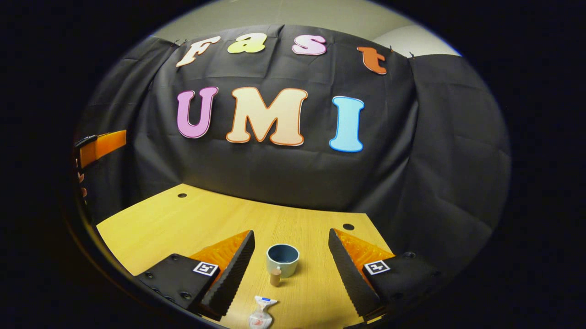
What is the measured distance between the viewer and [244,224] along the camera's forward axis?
511 mm

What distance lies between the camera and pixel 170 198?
0.543m

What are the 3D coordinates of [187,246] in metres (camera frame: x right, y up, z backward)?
(-0.335, -0.282, -0.306)

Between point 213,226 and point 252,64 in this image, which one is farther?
point 252,64

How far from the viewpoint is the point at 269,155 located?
665 mm

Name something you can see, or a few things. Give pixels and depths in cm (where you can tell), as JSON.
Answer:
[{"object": "cup", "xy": [283, 259], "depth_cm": 33.8}, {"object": "toothpaste", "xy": [261, 315]}, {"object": "desktop", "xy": [183, 219], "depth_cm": 43.0}]

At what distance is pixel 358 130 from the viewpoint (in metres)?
0.631

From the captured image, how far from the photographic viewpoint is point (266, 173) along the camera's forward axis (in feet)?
2.254

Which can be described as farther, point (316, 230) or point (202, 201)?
point (202, 201)

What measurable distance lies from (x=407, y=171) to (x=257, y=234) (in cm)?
84.1

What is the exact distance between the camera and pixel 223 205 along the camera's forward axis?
2.023 feet

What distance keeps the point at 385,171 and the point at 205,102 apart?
3.304ft

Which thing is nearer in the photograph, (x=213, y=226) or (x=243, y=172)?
(x=213, y=226)

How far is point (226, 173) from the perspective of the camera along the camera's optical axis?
699 mm

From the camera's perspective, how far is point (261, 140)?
647 mm

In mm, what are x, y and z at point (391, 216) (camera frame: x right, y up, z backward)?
(601, -336, -712)

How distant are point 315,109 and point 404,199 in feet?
2.433

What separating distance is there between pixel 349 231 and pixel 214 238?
0.517 m
